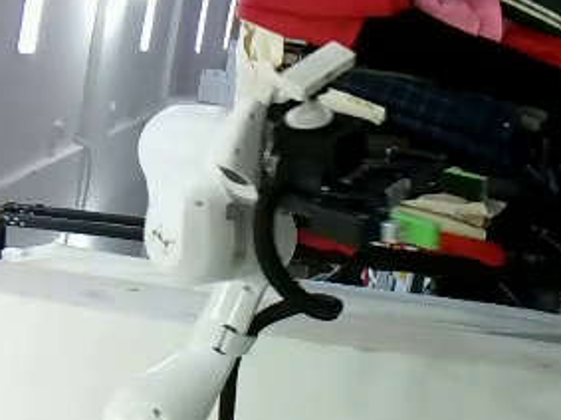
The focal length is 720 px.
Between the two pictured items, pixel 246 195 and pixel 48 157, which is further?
pixel 48 157

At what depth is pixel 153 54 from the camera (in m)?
5.20

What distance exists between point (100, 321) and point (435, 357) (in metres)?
0.89

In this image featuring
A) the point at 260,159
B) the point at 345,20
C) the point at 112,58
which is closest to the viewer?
the point at 260,159

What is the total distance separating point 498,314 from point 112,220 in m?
1.24

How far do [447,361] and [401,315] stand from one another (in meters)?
0.29

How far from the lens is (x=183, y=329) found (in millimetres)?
1846

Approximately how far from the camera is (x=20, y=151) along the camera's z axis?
318.2cm

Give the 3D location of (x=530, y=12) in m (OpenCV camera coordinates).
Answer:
(0.598, -0.495, 1.649)

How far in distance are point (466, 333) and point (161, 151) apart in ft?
4.99

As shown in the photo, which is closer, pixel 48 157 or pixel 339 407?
pixel 339 407

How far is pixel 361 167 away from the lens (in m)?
0.63

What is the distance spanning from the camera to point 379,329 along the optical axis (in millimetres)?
1945

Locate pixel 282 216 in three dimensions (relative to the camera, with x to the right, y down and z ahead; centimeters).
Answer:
(0.1, 0.6, 64.2)

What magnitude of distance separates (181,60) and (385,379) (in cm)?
462.1

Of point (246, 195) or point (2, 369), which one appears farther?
point (2, 369)

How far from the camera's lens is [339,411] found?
1847 millimetres

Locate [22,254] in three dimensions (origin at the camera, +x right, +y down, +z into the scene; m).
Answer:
(-0.834, 0.130, 2.225)

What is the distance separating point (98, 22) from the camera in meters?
3.88

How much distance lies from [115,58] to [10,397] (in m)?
2.85

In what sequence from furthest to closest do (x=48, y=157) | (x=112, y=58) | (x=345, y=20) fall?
(x=112, y=58) → (x=48, y=157) → (x=345, y=20)

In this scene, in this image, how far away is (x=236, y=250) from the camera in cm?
68.8

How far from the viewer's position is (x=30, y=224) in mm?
2137
